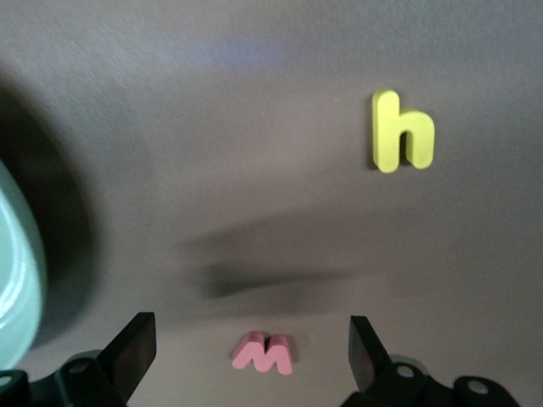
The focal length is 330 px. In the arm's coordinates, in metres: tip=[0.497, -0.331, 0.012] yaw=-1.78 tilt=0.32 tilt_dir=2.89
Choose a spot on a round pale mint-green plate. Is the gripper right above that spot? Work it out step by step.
Round pale mint-green plate: pixel (25, 314)
Going straight down, the gripper lands at: (255, 305)
Error right in the image ≈ -0.108 m
Error up in the image ≈ 0.016 m (measured in the arm's xy plane; from this camera angle, the point appears below the landing spot)
Image right, in the arm's axes = (cos(yaw), sin(yaw)) = (cos(-1.78), sin(-1.78)) = (-0.208, -0.978)
Image up, in the arm's axes = (-sin(yaw), cos(yaw)) = (0.978, -0.208)
Move = error right × image right + error up × image up = -0.108 × (-0.208, -0.978) + 0.016 × (0.978, -0.208) = (0.038, 0.102) m
Goal = tip + move = (0.497, -0.331) + (0.038, 0.102) = (0.535, -0.229) m
Length of the move = √(0.038² + 0.102²) = 0.109 m
Lined up (within 0.02 m)? 0.109 ≥ 0.02, so no
